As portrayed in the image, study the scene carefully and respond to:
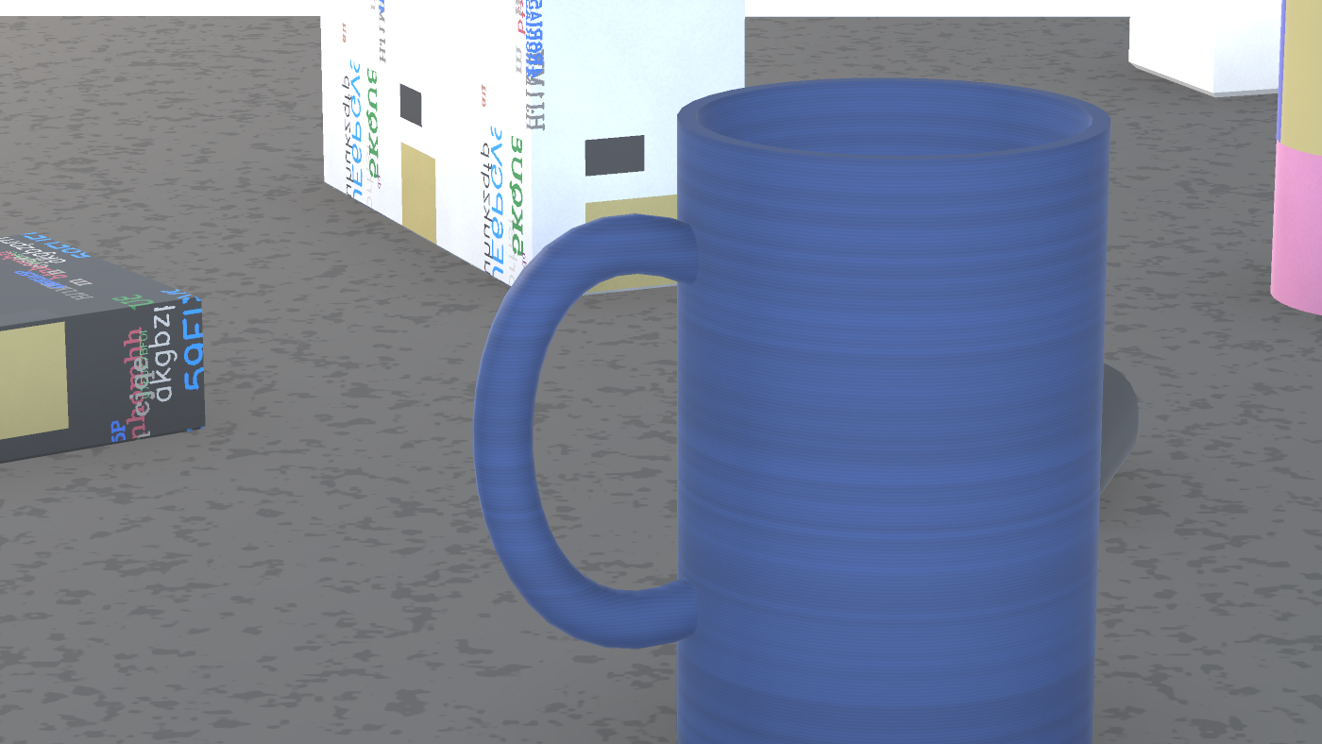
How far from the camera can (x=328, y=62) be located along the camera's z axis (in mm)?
1111

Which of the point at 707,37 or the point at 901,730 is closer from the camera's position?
the point at 901,730

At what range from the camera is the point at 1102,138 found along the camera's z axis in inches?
25.08

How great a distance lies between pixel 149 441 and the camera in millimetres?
860

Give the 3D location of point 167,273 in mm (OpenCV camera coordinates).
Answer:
(-128, -26, 1017)

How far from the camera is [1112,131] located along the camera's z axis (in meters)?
1.20

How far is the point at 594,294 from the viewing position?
0.99 m

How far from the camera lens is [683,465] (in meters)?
0.66

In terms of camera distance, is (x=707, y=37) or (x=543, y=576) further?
(x=707, y=37)

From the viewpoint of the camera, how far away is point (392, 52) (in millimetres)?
1062

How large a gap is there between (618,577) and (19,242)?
0.717 feet

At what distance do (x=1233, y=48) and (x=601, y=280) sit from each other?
0.65 metres

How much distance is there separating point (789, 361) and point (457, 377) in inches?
11.54

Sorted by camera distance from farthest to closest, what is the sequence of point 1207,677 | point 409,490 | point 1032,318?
point 409,490 → point 1207,677 → point 1032,318

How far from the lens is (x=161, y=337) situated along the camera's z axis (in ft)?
2.81

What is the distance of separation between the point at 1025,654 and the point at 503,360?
98mm

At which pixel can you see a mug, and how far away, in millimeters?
(852,414), 627 millimeters

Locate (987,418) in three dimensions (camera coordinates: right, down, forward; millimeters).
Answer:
(52, 7, 629)
